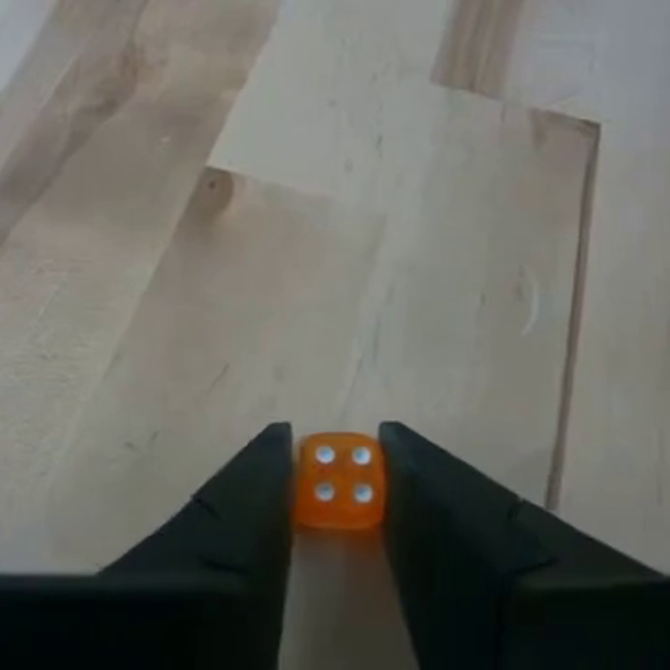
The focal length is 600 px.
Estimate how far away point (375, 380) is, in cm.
10.7
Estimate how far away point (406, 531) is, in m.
0.089
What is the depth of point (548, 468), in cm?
10.2
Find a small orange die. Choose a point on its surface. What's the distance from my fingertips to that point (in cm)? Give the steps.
Where the fingertips would meet: at (338, 445), depth: about 11.0 cm
Small orange die: at (334, 486), depth: about 9.4 cm
Forward = object depth - fingertip depth = 9.4 - 11.0 = -1.6 cm
Right of the fingertips: about -0.2 cm
Down from the fingertips: about 0.4 cm
Straight-line distance = sqrt(forward^2 + right^2 + down^2) = sqrt((-1.6)^2 + (-0.2)^2 + 0.4^2) = 1.7 cm
